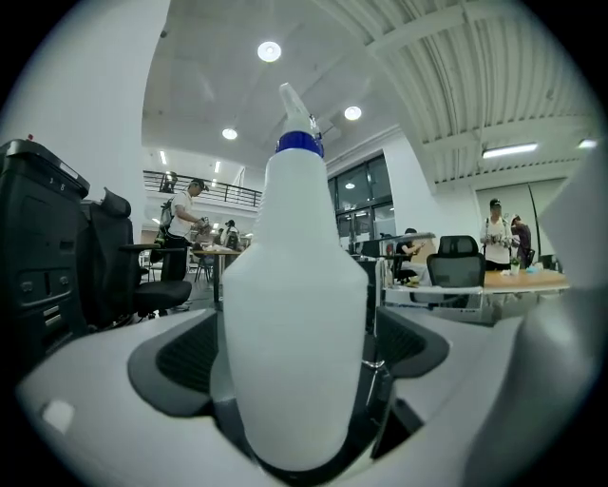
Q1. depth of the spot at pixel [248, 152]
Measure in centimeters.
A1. 535.9 centimeters.

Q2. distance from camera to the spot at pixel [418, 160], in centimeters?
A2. 188.2 centimeters.

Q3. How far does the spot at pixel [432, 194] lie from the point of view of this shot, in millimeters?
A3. 3009 millimeters.

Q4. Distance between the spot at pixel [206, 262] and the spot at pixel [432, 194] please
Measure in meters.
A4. 6.127 meters.

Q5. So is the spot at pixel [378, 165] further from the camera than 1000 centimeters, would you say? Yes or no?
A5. No.

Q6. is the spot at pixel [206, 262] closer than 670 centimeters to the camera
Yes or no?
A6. Yes.

